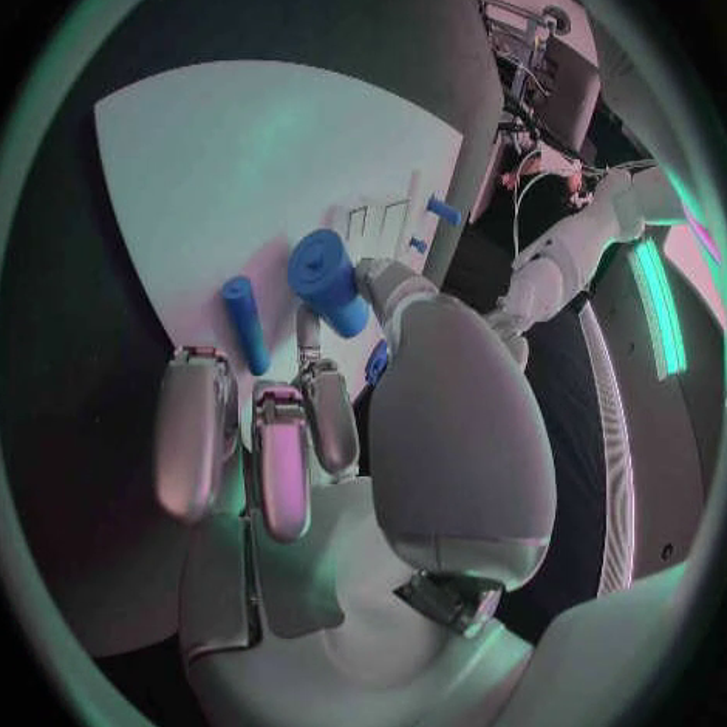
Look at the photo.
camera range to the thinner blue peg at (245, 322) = 9cm.
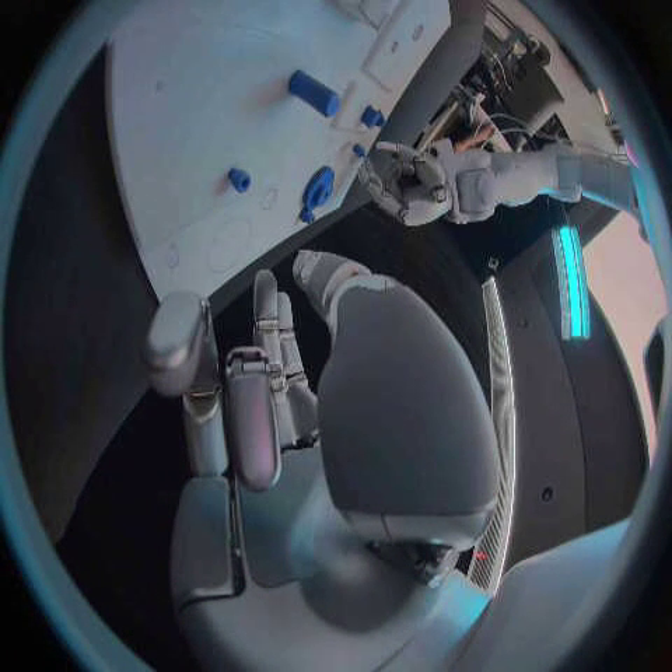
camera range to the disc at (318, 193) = 25cm.
